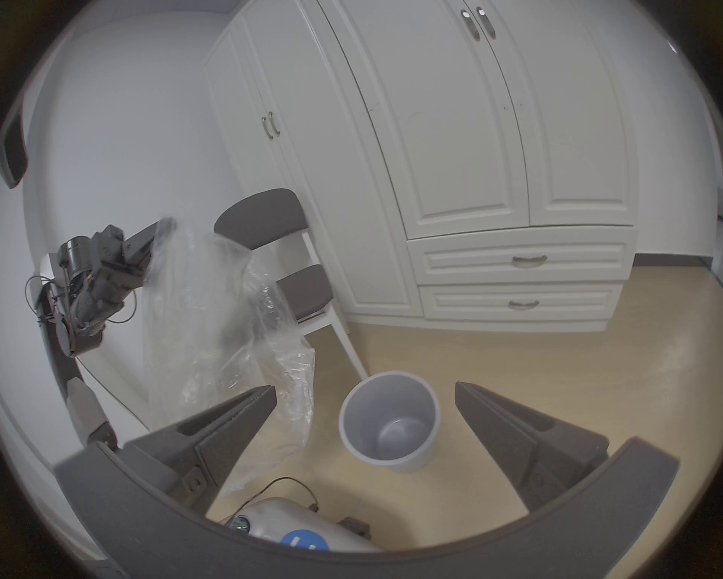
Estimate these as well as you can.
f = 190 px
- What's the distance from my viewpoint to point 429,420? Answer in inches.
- About 17.4 inches from the camera.
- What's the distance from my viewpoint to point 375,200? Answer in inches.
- About 25.0 inches from the camera.
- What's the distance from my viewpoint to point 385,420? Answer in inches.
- About 21.3 inches from the camera.
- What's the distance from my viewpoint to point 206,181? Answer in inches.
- About 32.9 inches from the camera.
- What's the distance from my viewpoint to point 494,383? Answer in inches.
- About 21.4 inches from the camera.
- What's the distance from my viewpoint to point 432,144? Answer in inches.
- About 18.0 inches from the camera.
